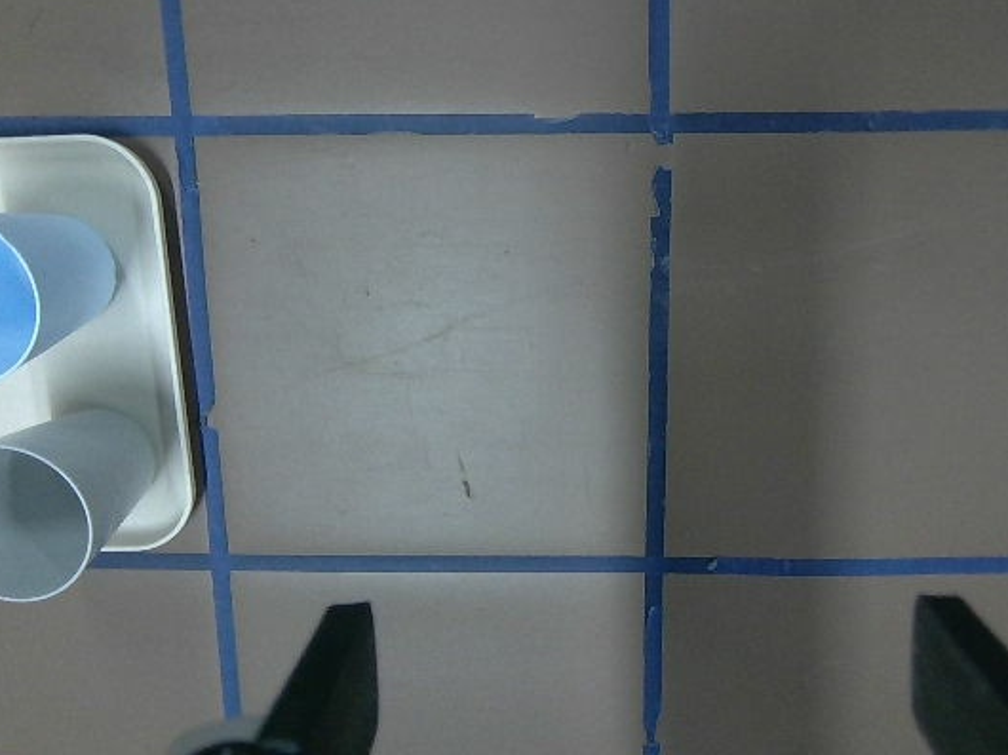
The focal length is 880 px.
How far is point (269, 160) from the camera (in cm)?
44.6
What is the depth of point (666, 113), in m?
0.44
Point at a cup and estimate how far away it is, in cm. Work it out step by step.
Position in the image: (46, 489)
Endpoints: (27, 430), (76, 576)
Size in the image = √((76 - 27)² + (576 - 430)²) = 154 px
True size ≈ 7.2 cm
Distance = focal length × true size / size in the image = 880 × 7.2 / 154 = 41.1 cm
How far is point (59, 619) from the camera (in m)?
0.50
